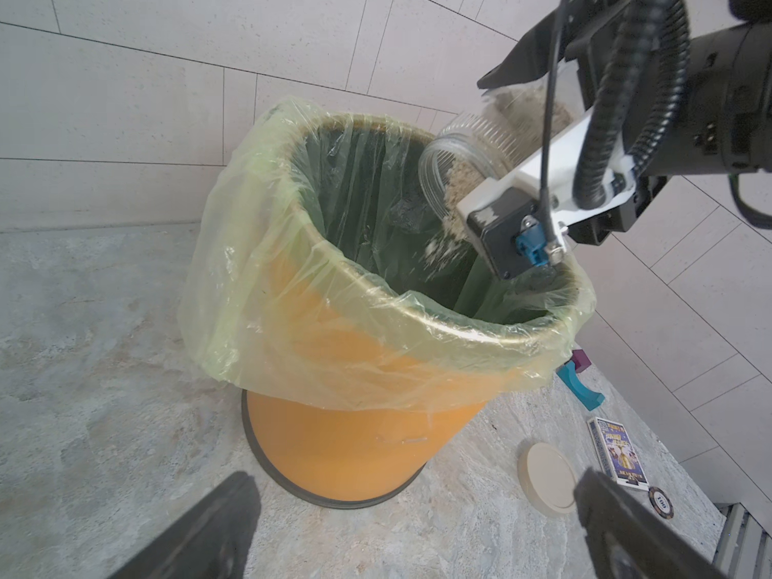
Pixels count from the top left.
end effector lateral offset to the jar: Right: 19 mm.
end effector lateral offset to the liner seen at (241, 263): Left: 95 mm.
end effector to the liner axial: 105 mm.
the jar depth estimate: 227 mm.
